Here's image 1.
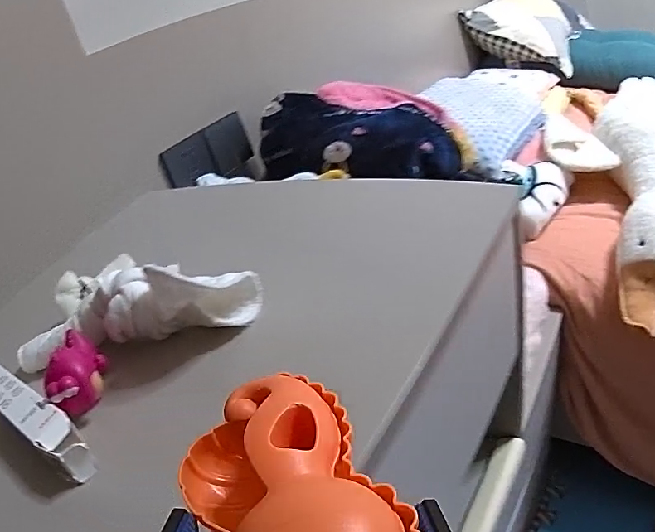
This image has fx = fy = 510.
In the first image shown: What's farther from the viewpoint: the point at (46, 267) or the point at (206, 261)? The point at (46, 267) sits farther back.
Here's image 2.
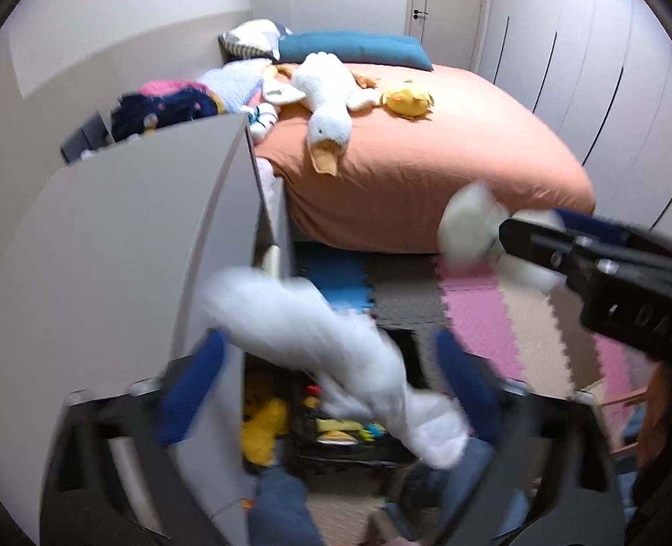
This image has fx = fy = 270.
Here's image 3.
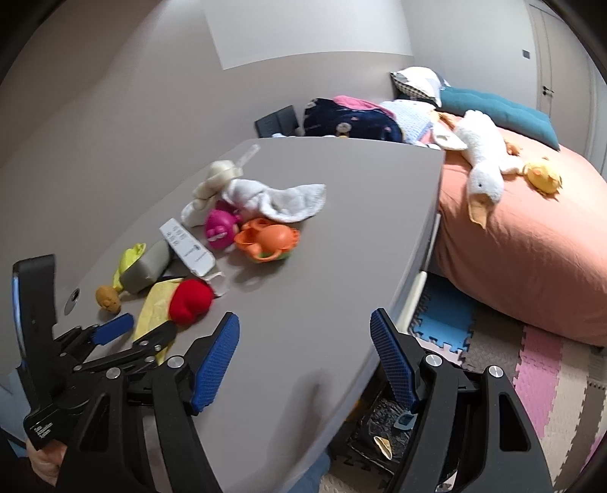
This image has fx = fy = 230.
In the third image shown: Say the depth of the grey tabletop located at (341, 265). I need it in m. Roughly 0.206 metres from the viewpoint.
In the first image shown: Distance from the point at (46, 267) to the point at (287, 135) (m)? That's roughly 0.387 metres.
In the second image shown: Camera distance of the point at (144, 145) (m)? Depth: 0.302 metres.
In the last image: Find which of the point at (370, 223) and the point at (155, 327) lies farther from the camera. The more distant is the point at (370, 223).
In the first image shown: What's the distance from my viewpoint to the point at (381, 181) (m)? Maybe 0.469 metres.
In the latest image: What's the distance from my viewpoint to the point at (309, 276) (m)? Estimated at 0.205 metres.
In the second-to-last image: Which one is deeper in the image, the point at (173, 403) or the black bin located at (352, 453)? The black bin located at (352, 453) is further.
